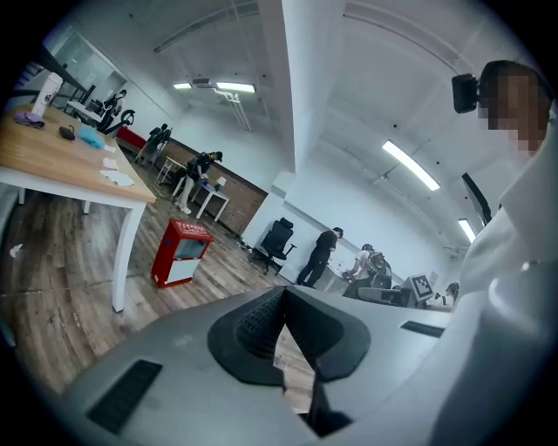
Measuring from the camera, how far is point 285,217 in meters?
3.19

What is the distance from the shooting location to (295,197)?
3.10 meters

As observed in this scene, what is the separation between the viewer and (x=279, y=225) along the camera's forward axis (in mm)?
3010

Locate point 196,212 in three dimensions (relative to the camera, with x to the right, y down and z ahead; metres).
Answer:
(-2.187, -0.233, 3.026)

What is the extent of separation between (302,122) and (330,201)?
1858 mm

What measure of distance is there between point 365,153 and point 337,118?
0.98 meters

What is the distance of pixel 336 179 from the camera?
302.3 centimetres

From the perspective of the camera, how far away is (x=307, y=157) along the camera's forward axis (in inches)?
117.66

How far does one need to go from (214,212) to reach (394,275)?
5.13 meters

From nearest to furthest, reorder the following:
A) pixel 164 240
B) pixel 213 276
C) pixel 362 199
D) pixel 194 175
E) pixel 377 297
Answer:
pixel 377 297, pixel 164 240, pixel 213 276, pixel 194 175, pixel 362 199

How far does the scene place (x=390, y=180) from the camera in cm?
252.4

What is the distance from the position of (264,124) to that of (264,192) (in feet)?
6.99

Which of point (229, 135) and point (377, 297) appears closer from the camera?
point (377, 297)

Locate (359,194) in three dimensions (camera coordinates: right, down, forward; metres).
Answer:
(1.890, -0.671, 2.924)

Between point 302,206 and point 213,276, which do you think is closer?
point 213,276

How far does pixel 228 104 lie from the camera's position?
122.67 inches

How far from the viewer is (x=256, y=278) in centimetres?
202.8
